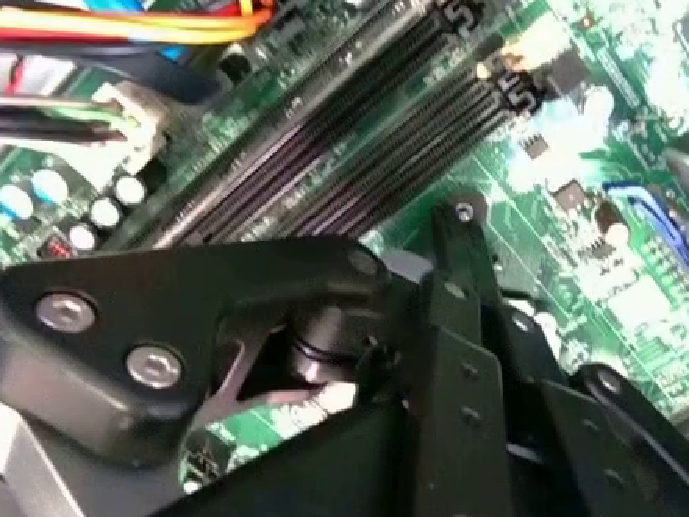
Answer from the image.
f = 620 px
Input: Depth of point <599, 328> minus depth of point <686, 477>? Measure in metres. Return JSON.
Output: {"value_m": 0.07}
Input: From the camera, how far is point <563, 389>? Measure in metres. Return JSON.
Output: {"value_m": 0.10}
Input: I'd like the distance from the camera to point <49, 227>. Measure in metres. Return JSON.
Output: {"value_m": 0.16}
Input: What's the camera depth reading for point <183, 153>? Measure in metres. Return JSON.
Output: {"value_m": 0.15}
Input: does point <64, 42> sit further than 0.12 meters away from the lens
Return JSON.
Output: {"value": false}
Input: What distance is point <305, 325> from the camera at? Measure in metres. Return JSON.
Output: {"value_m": 0.11}
Input: Measure how far point <183, 153> and point <563, 389> are from each other. Measure in metres. Return JSON.
Output: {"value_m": 0.10}
Input: Based on this photo, what's the distance between point <686, 477> and point <64, 42>? Measure in metres. Return JSON.
Output: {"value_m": 0.12}
